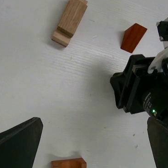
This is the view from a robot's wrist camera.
For a two-finger grasp, how wide is the reddish-brown bar seen at <133, 37>? Round it. 4 cm.
how big is the reddish-brown bar seen at <133, 37> lengthwise
Round it. 6 cm.
